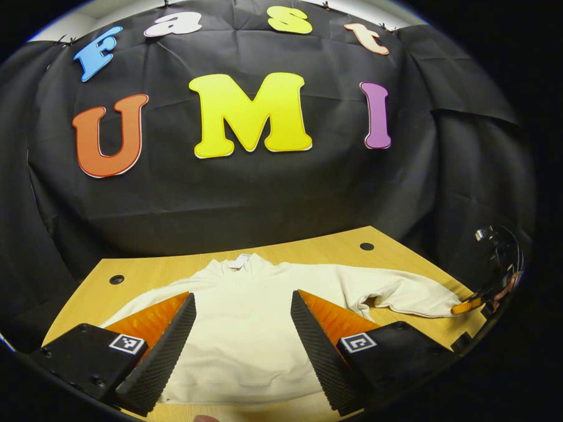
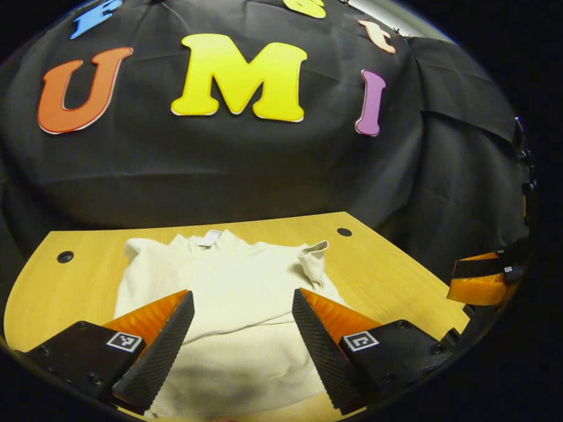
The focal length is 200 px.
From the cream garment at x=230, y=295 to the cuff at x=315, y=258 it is 6.8 in.
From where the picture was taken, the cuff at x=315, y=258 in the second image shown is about 14.3 in away.
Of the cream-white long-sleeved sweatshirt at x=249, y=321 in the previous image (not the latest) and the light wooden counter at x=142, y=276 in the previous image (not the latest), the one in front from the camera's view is the cream-white long-sleeved sweatshirt.
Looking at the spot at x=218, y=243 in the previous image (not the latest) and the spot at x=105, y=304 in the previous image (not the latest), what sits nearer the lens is the spot at x=105, y=304 in the previous image (not the latest).
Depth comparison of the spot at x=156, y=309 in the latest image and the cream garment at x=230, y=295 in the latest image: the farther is the cream garment at x=230, y=295 in the latest image.
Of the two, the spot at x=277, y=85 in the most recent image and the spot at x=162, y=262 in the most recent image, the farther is the spot at x=277, y=85 in the most recent image.
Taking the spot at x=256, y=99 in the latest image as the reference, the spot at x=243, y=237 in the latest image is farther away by 3.8 in.
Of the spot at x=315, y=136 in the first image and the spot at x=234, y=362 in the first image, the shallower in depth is the spot at x=234, y=362 in the first image.
